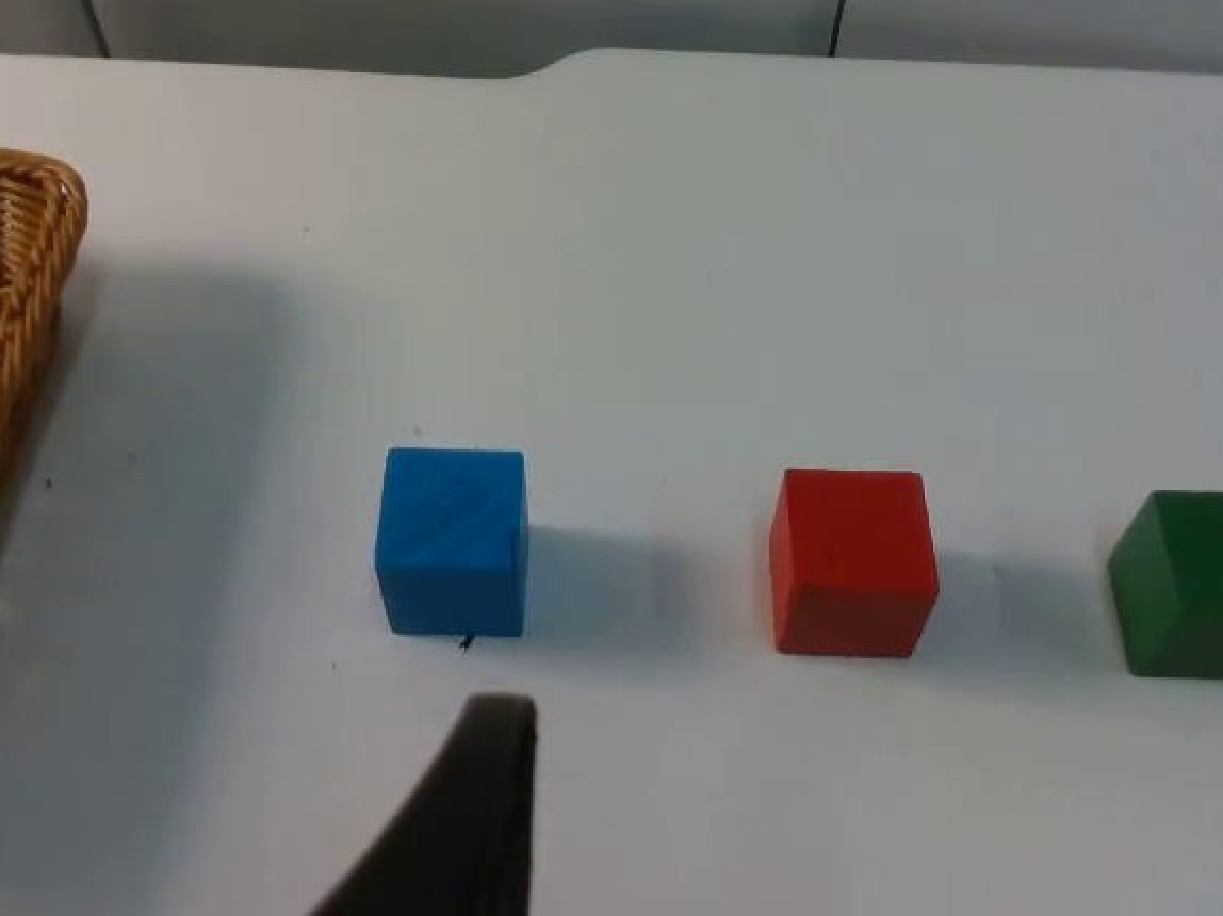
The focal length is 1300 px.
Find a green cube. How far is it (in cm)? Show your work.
Position in the image: (1196, 584)
Edge pixels: (1188, 491), (1188, 678)
Apparent size = 678 - 491 = 187 px
Real size ≈ 6.4 cm
Distance from the camera = focal length × real size / apparent size = 1300 × 6.4 / 187 = 44.5 cm
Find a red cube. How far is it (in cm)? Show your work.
Position in the image: (855, 561)
Edge pixels: (854, 471), (854, 657)
Apparent size = 657 - 471 = 186 px
Real size ≈ 6.4 cm
Distance from the camera = focal length × real size / apparent size = 1300 × 6.4 / 186 = 44.7 cm
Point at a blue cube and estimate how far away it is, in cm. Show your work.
Position in the image: (454, 544)
Edge pixels: (448, 635), (453, 450)
Apparent size = √((453 - 448)² + (635 - 450)²) = 185 px
Real size ≈ 6.4 cm
Distance from the camera = focal length × real size / apparent size = 1300 × 6.4 / 185 = 45.0 cm
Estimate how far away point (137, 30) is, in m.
0.700
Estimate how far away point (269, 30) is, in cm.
69.3
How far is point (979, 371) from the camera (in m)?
0.531
